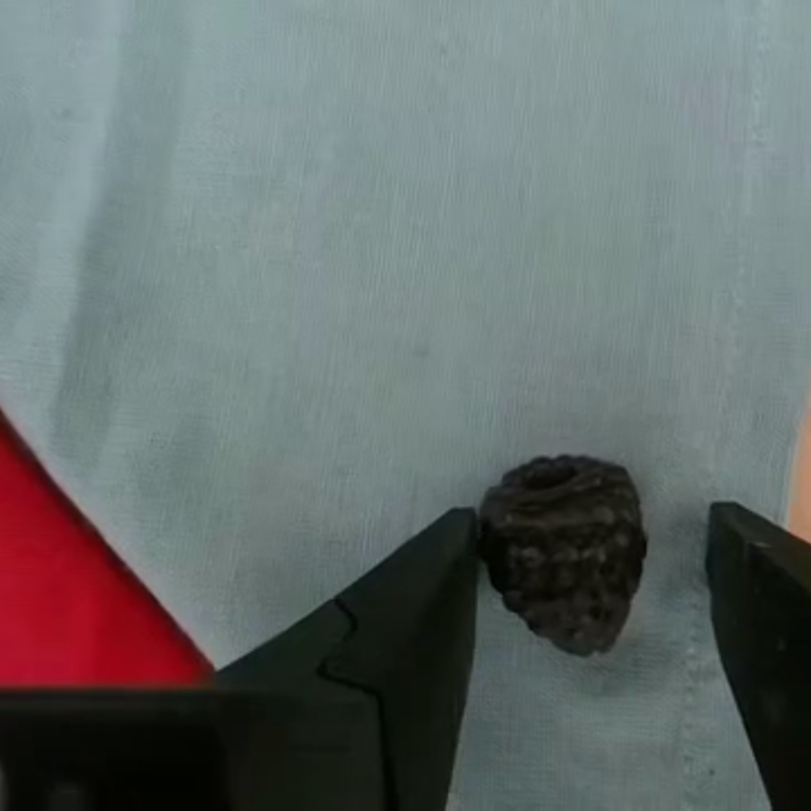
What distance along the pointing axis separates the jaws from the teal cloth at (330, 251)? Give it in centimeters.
1.1 cm
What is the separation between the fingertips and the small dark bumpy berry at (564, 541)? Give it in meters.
0.017 m
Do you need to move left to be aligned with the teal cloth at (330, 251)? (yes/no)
yes
